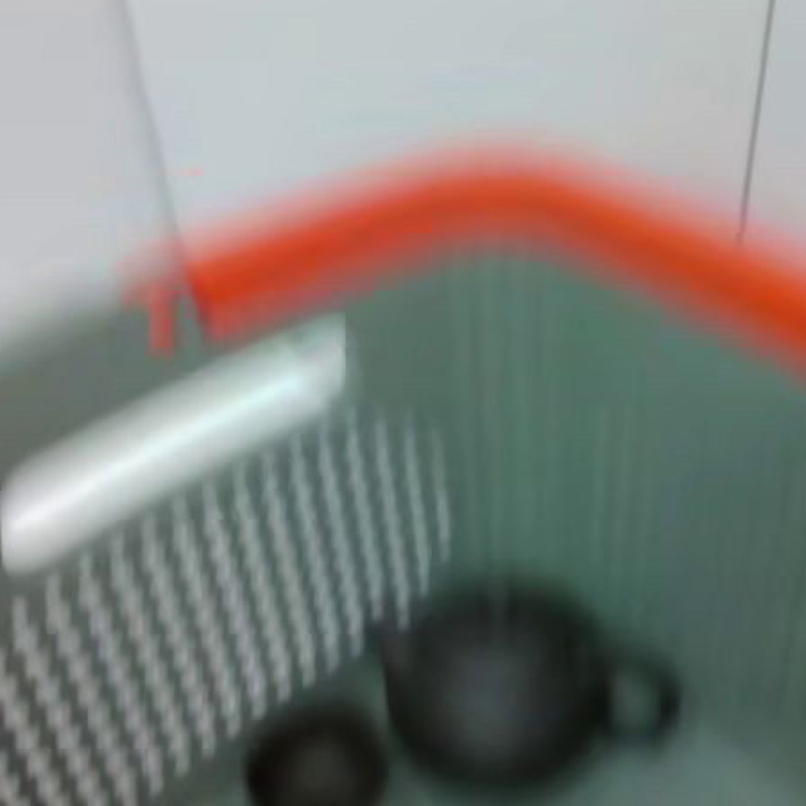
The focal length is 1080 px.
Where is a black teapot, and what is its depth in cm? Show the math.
Pixel: (504, 676)
Edge pixels: (393, 721), (613, 644)
Span in pixels = √((613 - 393)² + (721 - 644)²) = 233 px
Real span ≈ 8.9 cm
Depth = focal length · real span / span in pixels = 1080 · 8.9 / 233 = 41.3 cm
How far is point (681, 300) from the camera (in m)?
0.329
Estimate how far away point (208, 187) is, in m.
0.596
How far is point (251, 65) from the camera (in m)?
0.515
